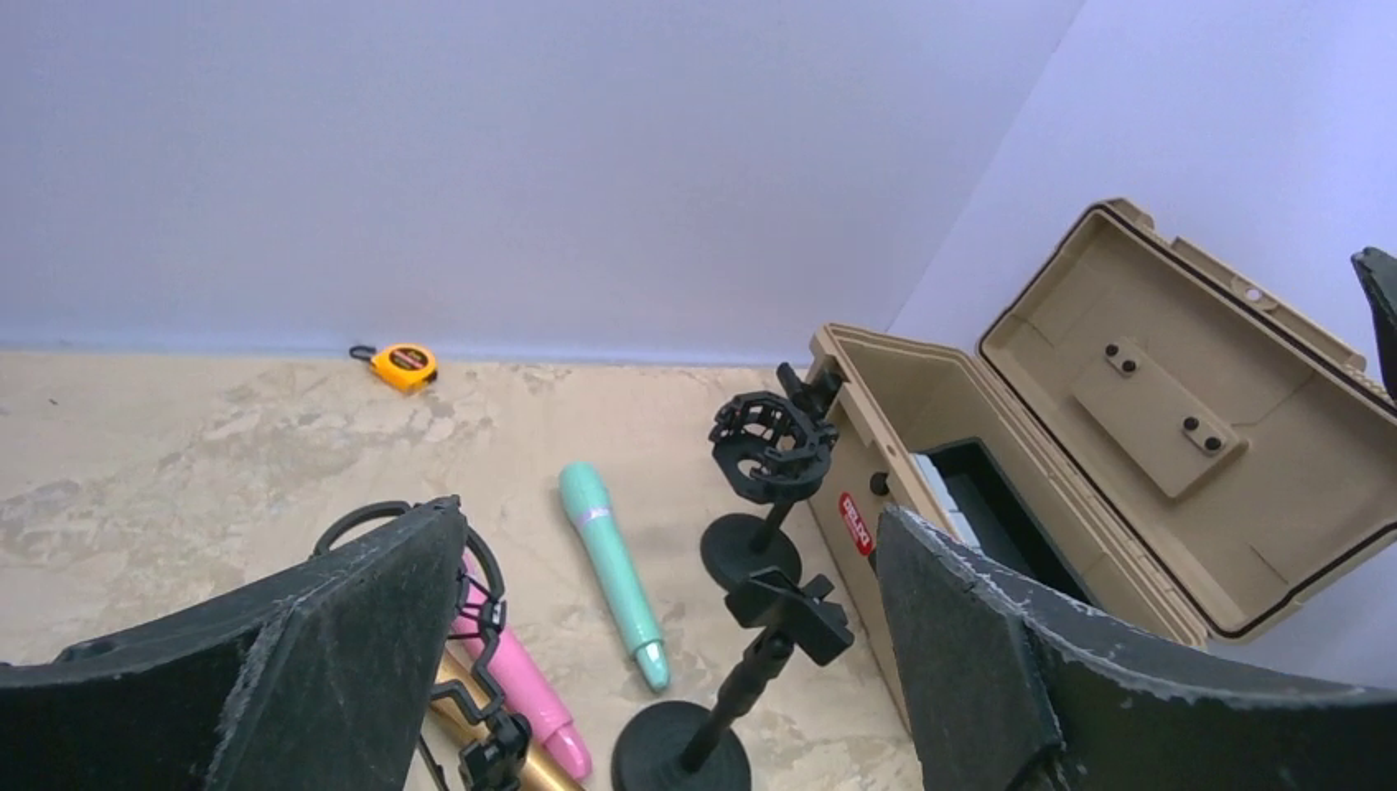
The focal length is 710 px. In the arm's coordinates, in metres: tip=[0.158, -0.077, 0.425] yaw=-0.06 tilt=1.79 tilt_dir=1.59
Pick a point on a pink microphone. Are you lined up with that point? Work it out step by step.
Pink microphone: at (531, 696)
Where the gripper would land, going straight down: below the image
Offset right in the image ≈ 0.009 m
Offset up in the image ≈ 0.191 m
Image right, in the arm's axes = (cos(yaw), sin(yaw)) = (cos(-0.06), sin(-0.06)) = (0.998, -0.060)
Image up, in the arm's axes = (-sin(yaw), cos(yaw)) = (0.060, 0.998)
Move = offset right * image right + offset up * image up = 0.009 * (0.998, -0.060) + 0.191 * (0.060, 0.998) = (0.020, 0.190) m
New position = tip + move = (0.158, -0.077) + (0.020, 0.190) = (0.178, 0.113) m
Distance to move = sqrt(0.020^2 + 0.190^2) = 0.191 m
Lined up (within 0.02 m)? 0.191 >= 0.02, so no
